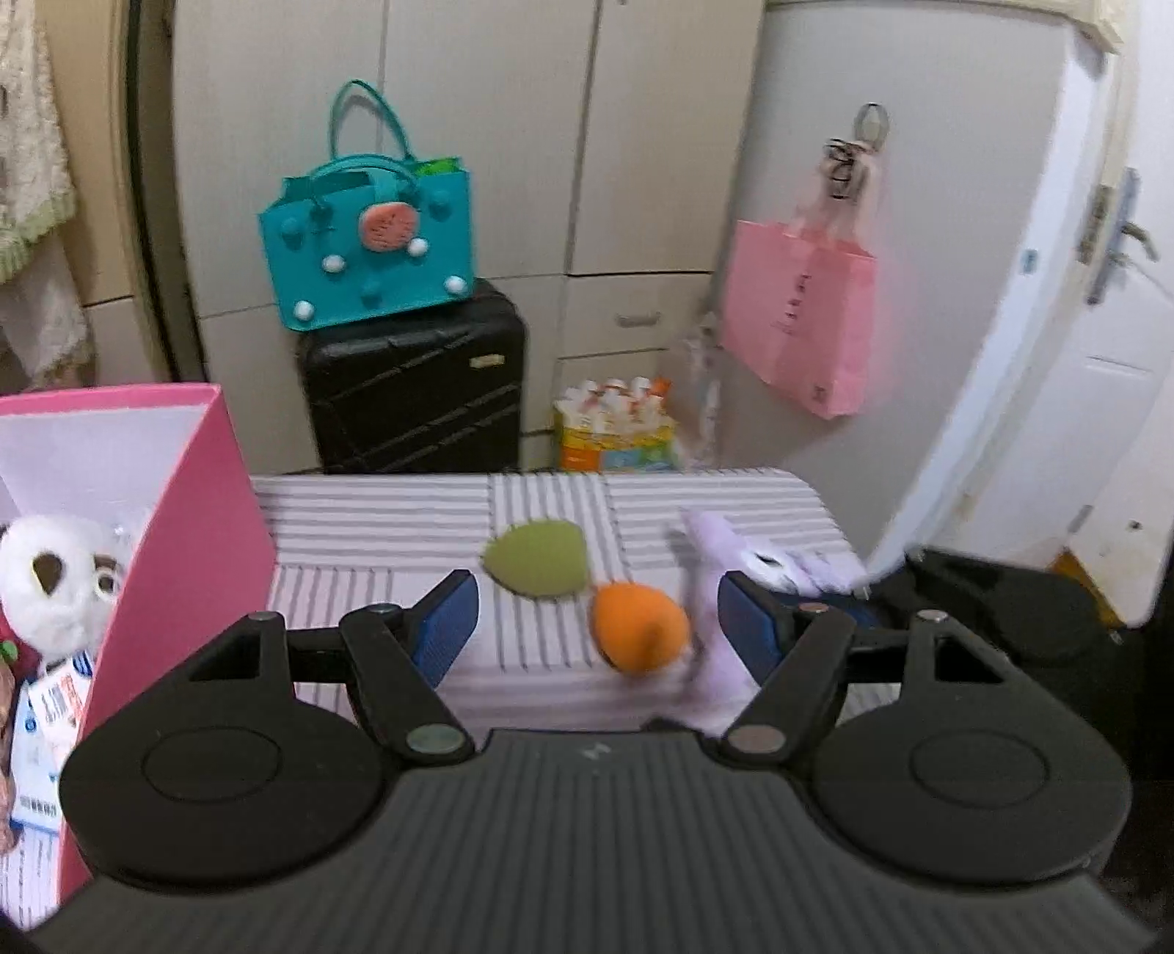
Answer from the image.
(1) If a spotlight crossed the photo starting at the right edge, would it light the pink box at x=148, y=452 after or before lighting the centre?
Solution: after
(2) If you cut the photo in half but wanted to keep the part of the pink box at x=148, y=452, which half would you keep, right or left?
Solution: left
